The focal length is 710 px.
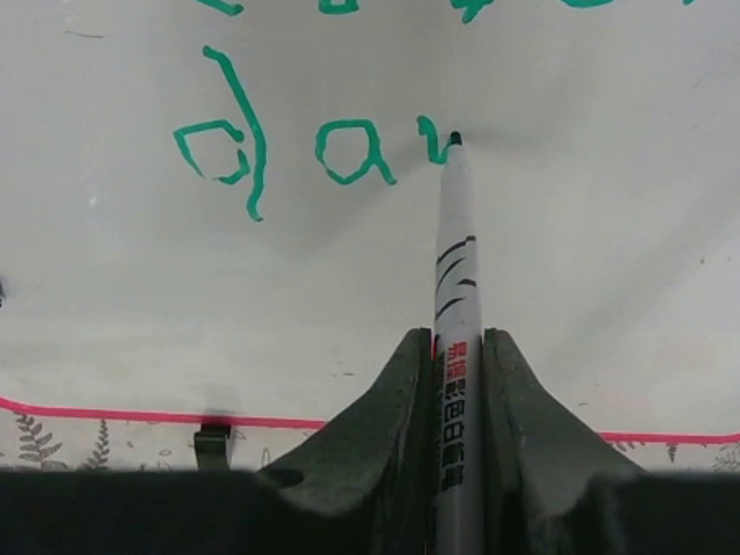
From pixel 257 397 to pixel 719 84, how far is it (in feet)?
0.707

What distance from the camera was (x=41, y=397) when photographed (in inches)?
12.15

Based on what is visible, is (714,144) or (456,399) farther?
(714,144)

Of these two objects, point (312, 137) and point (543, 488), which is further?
point (312, 137)

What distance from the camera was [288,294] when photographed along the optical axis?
24.6 cm

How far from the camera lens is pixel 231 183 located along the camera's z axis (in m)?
0.205

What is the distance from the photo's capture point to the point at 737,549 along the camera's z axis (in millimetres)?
30

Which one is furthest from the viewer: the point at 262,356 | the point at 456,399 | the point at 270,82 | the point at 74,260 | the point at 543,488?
the point at 262,356

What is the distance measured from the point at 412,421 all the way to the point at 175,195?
13.6cm

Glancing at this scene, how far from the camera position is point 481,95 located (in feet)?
0.574

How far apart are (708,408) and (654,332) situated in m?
0.071

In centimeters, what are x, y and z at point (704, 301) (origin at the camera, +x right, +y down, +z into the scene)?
(11.8, 0.9, 23.6)

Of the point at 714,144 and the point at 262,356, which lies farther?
the point at 262,356

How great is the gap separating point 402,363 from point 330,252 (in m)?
0.107

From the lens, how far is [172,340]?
0.271m

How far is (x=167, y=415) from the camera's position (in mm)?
319

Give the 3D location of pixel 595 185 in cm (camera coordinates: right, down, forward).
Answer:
(6.5, -2.7, 19.6)

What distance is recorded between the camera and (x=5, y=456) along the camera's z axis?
341mm

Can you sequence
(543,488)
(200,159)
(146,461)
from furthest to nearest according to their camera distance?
(146,461)
(200,159)
(543,488)

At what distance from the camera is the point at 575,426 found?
9.2 centimetres

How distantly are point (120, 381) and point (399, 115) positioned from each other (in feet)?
0.583

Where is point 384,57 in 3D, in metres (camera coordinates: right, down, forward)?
(0.004, -0.053, 0.169)

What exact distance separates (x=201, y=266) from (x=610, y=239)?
0.131 m
